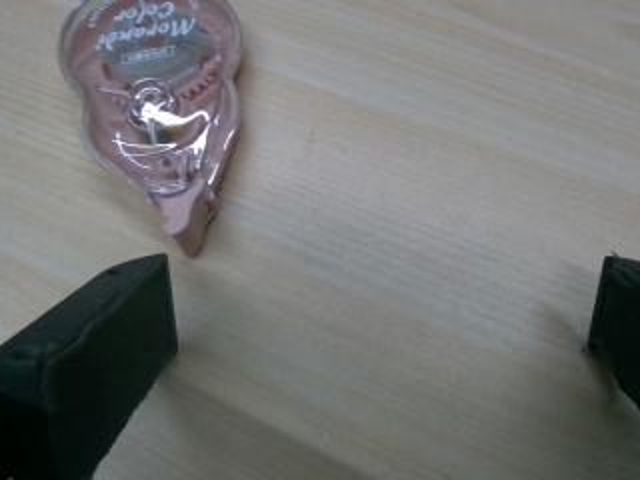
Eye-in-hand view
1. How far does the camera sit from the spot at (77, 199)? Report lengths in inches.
Roughly 4.7 in.
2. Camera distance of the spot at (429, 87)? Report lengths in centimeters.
Approximately 13.1 cm.
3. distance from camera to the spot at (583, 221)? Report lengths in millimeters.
The depth is 110 mm.
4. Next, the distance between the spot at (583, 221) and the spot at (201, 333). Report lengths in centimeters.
approx 10.0 cm
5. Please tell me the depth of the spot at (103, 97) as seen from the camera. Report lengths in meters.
Approximately 0.116 m.
